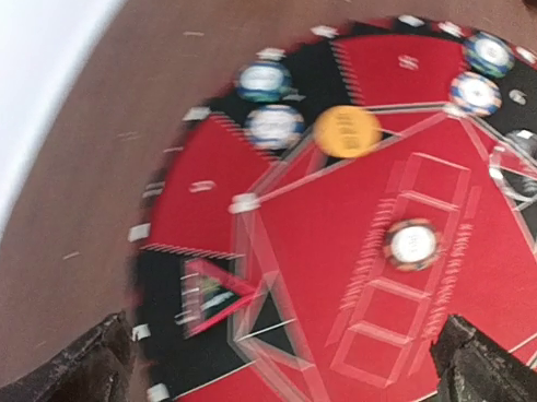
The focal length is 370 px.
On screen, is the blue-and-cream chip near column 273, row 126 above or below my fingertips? Above
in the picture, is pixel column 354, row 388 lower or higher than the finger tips Lower
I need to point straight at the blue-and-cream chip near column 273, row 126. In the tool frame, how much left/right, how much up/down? 0.4 in left, 1.1 in down
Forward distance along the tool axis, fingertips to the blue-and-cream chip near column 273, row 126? Roughly 9.6 in
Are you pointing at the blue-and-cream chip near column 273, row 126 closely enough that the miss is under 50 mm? Yes
